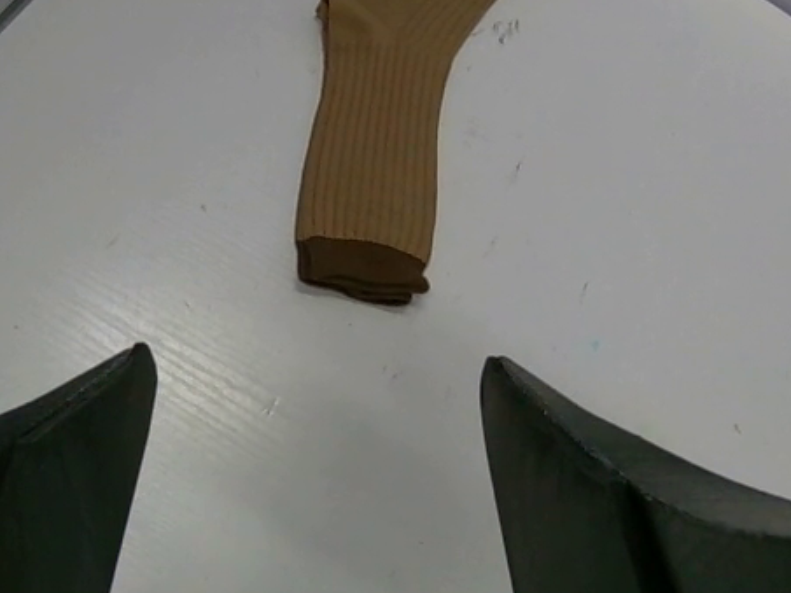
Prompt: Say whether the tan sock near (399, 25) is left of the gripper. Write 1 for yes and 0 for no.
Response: 0

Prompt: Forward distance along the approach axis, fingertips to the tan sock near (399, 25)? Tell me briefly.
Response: 327 mm more.

